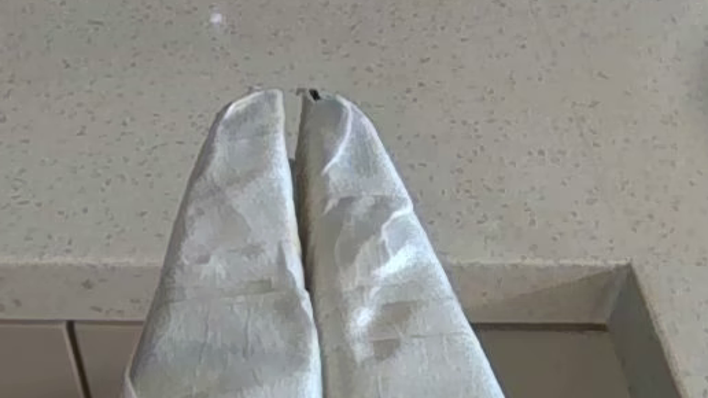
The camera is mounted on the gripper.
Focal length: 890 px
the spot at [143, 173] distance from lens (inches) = 15
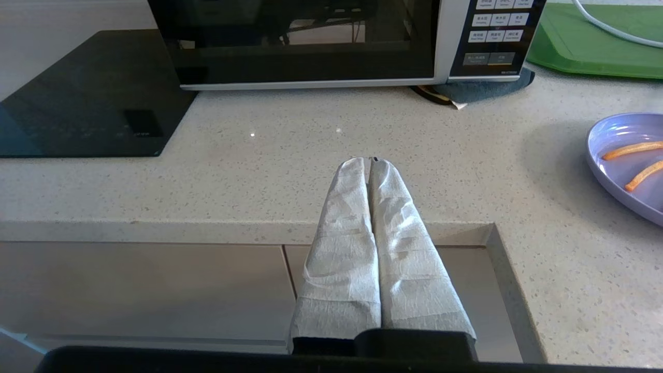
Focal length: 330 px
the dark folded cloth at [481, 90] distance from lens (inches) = 19
